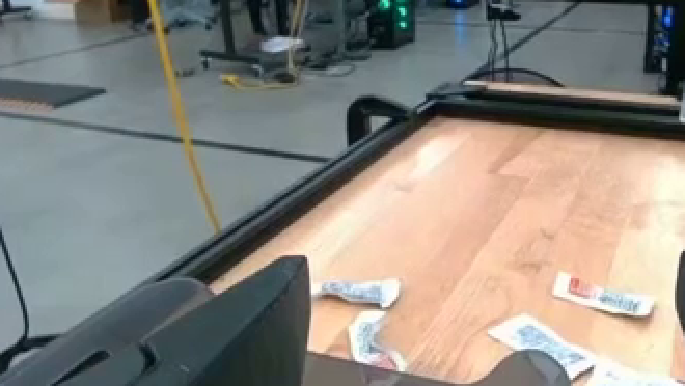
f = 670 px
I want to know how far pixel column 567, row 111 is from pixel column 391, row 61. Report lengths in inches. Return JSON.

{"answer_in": 158.7}

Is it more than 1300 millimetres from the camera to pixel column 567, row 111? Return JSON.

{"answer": false}

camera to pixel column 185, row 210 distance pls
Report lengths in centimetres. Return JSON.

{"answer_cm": 267.7}

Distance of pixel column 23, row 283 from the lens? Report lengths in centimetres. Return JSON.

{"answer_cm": 224.6}

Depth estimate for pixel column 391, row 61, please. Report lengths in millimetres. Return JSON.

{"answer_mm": 4686}

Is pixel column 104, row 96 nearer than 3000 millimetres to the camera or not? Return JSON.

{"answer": false}

